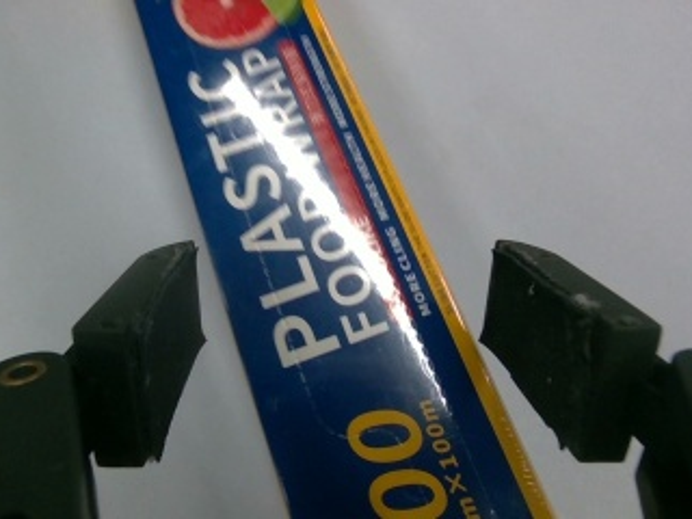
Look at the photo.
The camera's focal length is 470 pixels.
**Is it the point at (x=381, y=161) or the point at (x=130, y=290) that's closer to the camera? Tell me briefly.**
The point at (x=130, y=290) is the nearer one.

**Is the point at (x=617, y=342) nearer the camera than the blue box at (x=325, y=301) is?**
Yes

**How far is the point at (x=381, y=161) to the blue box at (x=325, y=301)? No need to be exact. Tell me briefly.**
I'd say 0.04 m.

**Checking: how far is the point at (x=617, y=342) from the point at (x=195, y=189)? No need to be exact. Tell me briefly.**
The distance is about 0.09 m.

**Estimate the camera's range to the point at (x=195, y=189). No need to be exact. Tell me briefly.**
That's 0.11 m.

